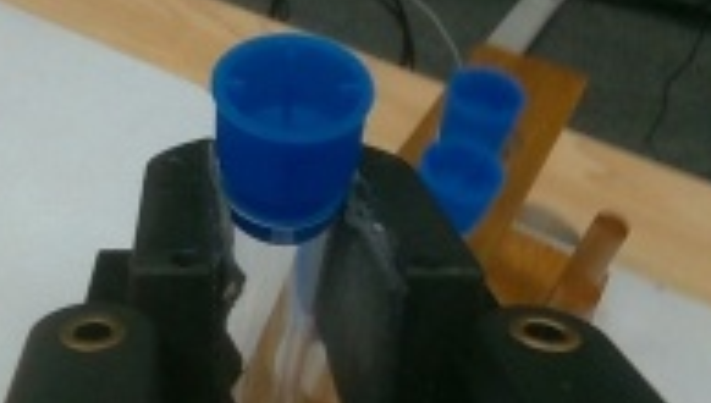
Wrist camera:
Q1. What's the distance to the point at (408, 214) from the camera position? Reply in plain English.
A1. The camera is separated from the point at (408, 214) by 8.3 cm.

Q2. What's the distance to the blue cap near (291, 122) from the camera position? Reply in plain English.
A2. The camera is separated from the blue cap near (291, 122) by 7.3 cm.

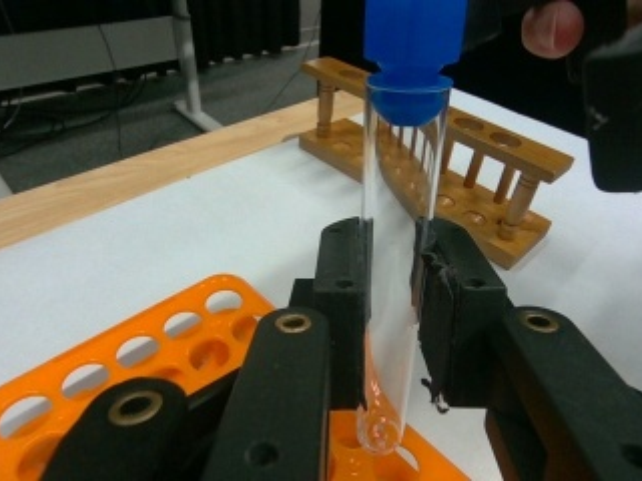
Q3. What's the distance to the upright blue-capped tube near (396, 231) from the camera position? Reply in plain English.
A3. The camera is separated from the upright blue-capped tube near (396, 231) by 7.3 cm.

Q4. What's the distance to the point at (151, 399) from the camera position? Reply in plain English.
A4. The camera is separated from the point at (151, 399) by 6.4 cm.

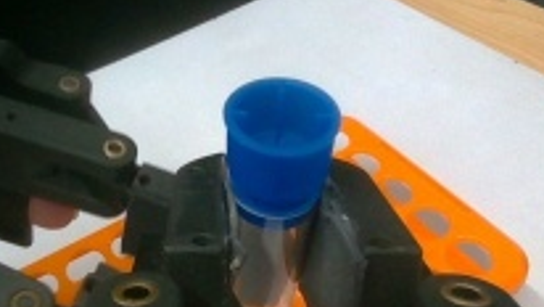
Q5. What's the distance to the blue cap near (281, 138) from the camera position? Reply in plain English.
A5. The camera is separated from the blue cap near (281, 138) by 7.3 cm.

Q6. What's the distance to the orange rack near (447, 228) from the camera position? Reply in plain English.
A6. The camera is separated from the orange rack near (447, 228) by 26.0 cm.

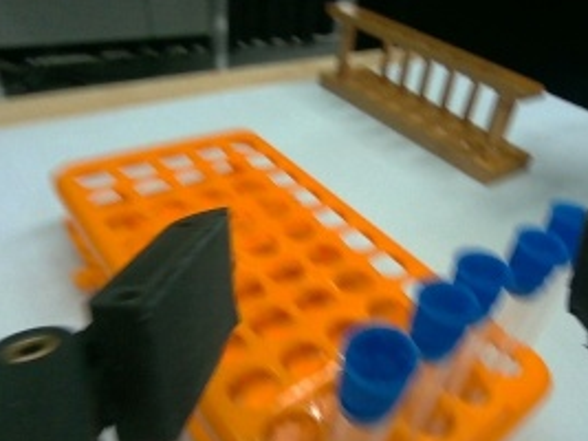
Q7. What's the distance to the point at (573, 208) from the camera position? Reply in plain English.
A7. The camera is separated from the point at (573, 208) by 15.4 cm.

Q8. What's the distance to the blue-capped tubes near (443, 316) from the camera position? Reply in plain English.
A8. The camera is separated from the blue-capped tubes near (443, 316) by 11.3 cm.

